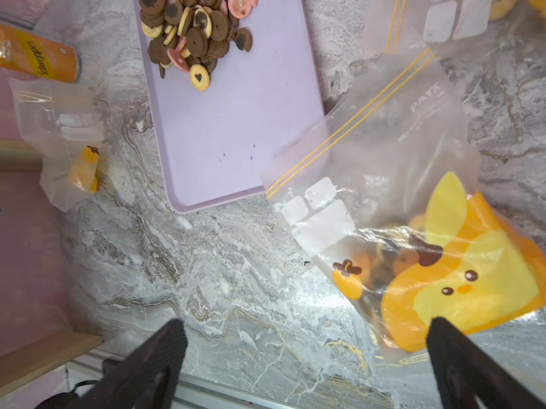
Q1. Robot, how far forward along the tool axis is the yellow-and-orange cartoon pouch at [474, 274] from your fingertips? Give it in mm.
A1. 64 mm

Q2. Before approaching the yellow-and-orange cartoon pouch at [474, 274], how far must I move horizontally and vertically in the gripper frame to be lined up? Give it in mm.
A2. right by 113 mm and down by 33 mm

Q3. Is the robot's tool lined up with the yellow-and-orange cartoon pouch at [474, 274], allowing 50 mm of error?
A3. no

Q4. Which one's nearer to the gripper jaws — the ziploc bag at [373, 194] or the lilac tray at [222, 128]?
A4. the ziploc bag

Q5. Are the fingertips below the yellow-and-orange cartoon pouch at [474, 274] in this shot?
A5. yes

